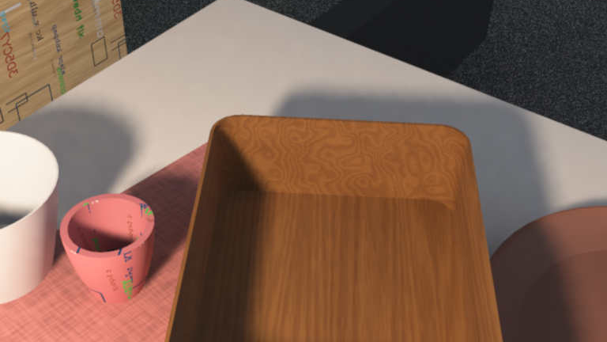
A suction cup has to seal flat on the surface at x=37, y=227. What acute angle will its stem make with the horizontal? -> 10 degrees
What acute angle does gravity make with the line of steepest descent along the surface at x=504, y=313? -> 68 degrees
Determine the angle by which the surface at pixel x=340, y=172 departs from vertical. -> 0 degrees
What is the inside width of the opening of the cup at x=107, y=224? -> 5.0 cm
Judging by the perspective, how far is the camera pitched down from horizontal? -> 41 degrees
